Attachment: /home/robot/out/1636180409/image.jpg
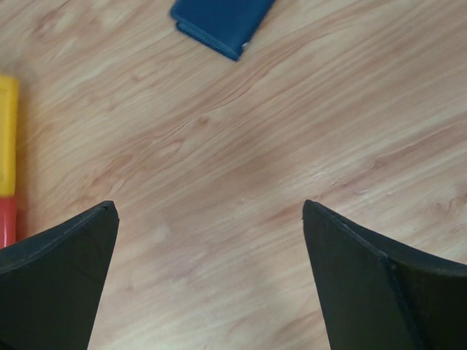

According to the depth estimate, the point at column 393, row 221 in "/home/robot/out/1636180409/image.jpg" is 10.9 inches from the camera.
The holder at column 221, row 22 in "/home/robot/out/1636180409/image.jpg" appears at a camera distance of 11.1 inches.
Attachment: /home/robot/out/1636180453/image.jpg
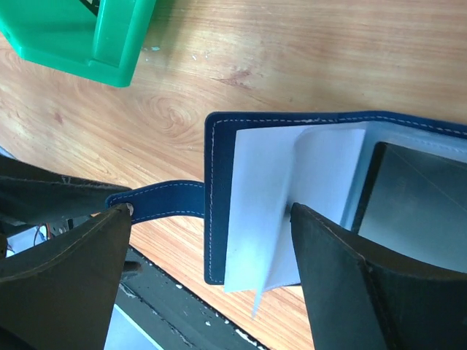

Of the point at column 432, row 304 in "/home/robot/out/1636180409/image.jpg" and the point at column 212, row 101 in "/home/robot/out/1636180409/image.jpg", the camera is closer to the point at column 432, row 304 in "/home/robot/out/1636180409/image.jpg".
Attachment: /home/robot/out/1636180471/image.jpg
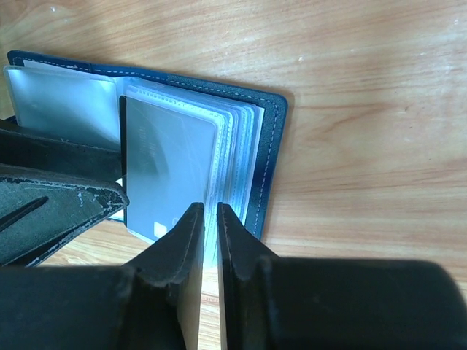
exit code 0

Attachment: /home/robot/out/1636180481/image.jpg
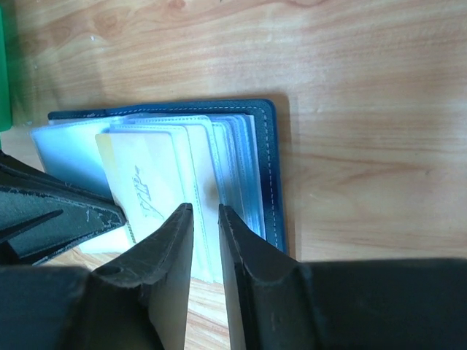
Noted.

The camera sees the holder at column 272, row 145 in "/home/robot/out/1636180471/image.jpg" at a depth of 5.7 inches.
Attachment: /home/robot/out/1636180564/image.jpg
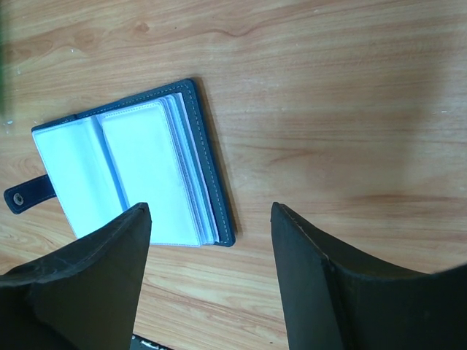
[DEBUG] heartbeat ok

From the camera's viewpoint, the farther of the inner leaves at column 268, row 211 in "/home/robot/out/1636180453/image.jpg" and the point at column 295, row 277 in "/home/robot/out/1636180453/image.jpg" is the point at column 295, row 277 in "/home/robot/out/1636180453/image.jpg".
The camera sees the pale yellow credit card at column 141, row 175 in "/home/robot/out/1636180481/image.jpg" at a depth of 6.6 inches.
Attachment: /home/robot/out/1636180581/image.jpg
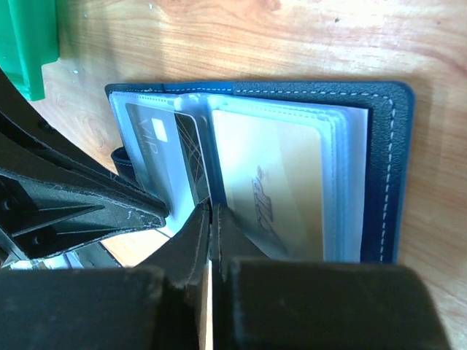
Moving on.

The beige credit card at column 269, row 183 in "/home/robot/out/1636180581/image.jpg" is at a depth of 4.5 inches.
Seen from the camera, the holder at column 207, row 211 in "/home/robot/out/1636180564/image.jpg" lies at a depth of 7.5 inches.
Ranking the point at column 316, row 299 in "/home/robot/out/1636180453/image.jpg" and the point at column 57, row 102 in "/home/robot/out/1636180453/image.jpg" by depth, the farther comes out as the point at column 57, row 102 in "/home/robot/out/1636180453/image.jpg".
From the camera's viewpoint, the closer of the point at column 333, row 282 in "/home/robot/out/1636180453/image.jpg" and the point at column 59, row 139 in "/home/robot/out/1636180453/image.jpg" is the point at column 333, row 282 in "/home/robot/out/1636180453/image.jpg".
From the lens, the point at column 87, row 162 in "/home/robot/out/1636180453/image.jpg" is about 13.4 inches away.
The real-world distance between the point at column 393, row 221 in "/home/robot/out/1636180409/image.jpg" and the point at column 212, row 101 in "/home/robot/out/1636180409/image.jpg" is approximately 7.6 inches.
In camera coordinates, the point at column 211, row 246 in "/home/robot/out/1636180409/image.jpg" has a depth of 11.8 inches.
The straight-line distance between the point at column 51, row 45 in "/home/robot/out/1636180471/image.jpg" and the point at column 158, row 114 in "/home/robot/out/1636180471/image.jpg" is 3.3 inches.
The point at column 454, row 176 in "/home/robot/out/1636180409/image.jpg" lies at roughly 10.7 inches from the camera.
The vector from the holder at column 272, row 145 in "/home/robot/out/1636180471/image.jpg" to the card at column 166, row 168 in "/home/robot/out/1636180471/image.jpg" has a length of 2.1 inches.
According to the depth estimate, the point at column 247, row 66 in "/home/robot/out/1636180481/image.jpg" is 5.2 inches from the camera.
